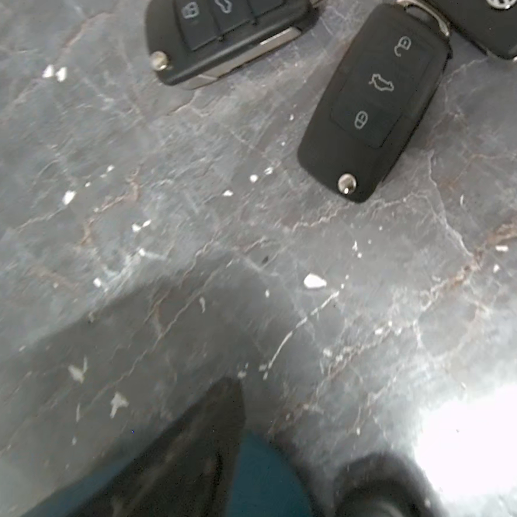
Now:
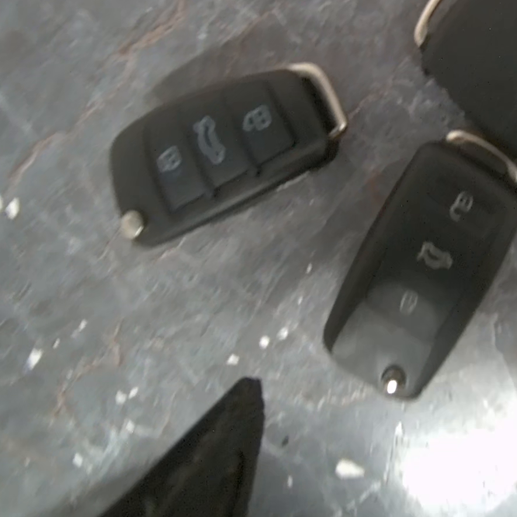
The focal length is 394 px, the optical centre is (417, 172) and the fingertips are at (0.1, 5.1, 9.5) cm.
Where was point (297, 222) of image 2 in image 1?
[284, 80]
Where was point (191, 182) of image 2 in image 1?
[205, 28]
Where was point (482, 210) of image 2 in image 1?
[418, 49]
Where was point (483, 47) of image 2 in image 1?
out of view
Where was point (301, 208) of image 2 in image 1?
[287, 70]
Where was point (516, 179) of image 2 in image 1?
[446, 35]
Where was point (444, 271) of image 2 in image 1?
[388, 93]
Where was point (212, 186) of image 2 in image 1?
[221, 32]
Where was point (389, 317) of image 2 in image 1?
[346, 130]
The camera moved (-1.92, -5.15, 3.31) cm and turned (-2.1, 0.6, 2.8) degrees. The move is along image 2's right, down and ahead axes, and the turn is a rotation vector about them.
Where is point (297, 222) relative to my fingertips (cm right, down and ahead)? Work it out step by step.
Match in image 1: (284, 80)
Lens distortion: small
With the camera's turn undone = (284, 80) rotated by (2.1, -0.6, -2.8) degrees = (273, 71)
Parallax in y = 71 - 222 = -151 px
Pixels from centre = 71 - 172 = -101 px
Depth = (focal length * move down - pixels from centre * move ahead) / parallax = (394 * (-5.15) - (-101) * 3.31) / (-151) = (-2029.1 - (-334.31)) / (-151) = -1694.79 / (-151) = 11.2 cm
Right of the camera = (x - centre x) * depth / focal length = (297 - 417) * 11.2 / 394 = -3.4 cm
Down from the camera = (y - centre y) * depth / focal length = (222 - 172) * 11.2 / 394 = 1.4 cm
Offset = (right, down, depth) - fingertips = (-3.4, 1.4, 11.2) - (0.1, 5.1, 9.5) = (-3.5, -3.7, 1.7) cm
Between the fingers? no
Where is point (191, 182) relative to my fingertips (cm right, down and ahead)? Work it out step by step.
Match in image 1: (205, 28)
Lens distortion: small, but non-square pixels can throw off triangulation
Depth ≈ 10.5 cm
Right of the camera = (x - centre x) * depth / focal length = (191 - 417) * 10.5 / 394 = -6.0 cm
Down from the camera = (y - centre y) * depth / focal length = (182 - 172) * 10.5 / 394 = 0.3 cm
Offset = (right, down, depth) - fingertips = (-6.0, 0.3, 10.5) - (0.1, 5.1, 9.5) = (-6.1, -4.8, 1.0) cm
Between the fingers? no
